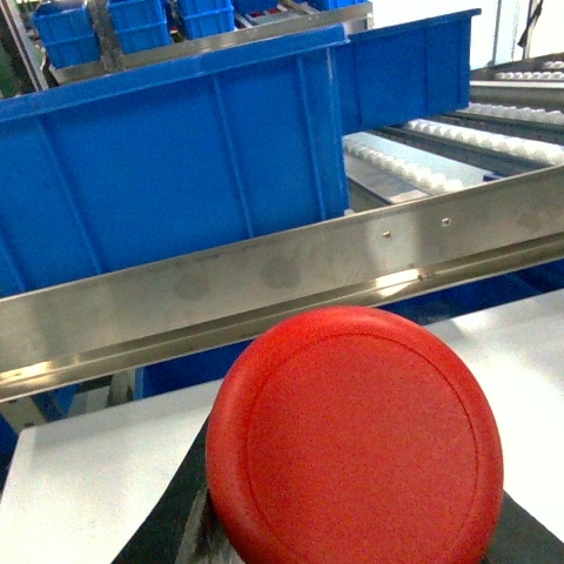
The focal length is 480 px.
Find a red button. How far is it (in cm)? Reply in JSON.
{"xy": [353, 436], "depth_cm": 6.3}
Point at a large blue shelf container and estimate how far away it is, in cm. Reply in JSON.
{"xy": [154, 165], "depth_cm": 38.1}
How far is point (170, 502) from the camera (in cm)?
6.7
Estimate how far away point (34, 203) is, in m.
0.382
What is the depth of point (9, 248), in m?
0.395
